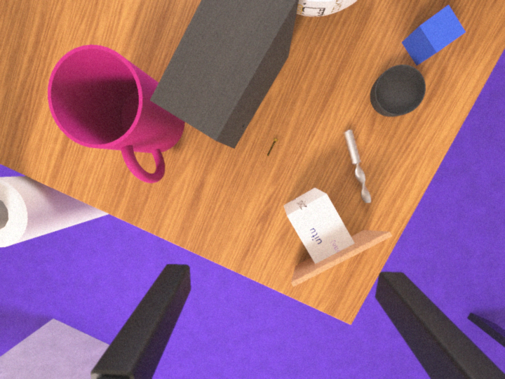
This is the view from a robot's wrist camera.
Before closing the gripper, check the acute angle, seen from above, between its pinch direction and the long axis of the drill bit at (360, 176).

71 degrees

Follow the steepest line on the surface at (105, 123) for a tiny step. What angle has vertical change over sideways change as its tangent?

90 degrees

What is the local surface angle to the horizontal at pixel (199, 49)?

0 degrees

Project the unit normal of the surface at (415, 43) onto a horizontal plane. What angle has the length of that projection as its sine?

90 degrees

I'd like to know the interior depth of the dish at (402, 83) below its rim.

1.2cm

